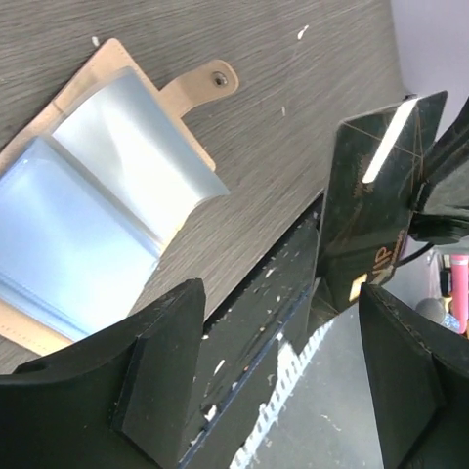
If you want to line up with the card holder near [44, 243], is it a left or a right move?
left
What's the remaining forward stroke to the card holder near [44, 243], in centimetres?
about 4.4 cm
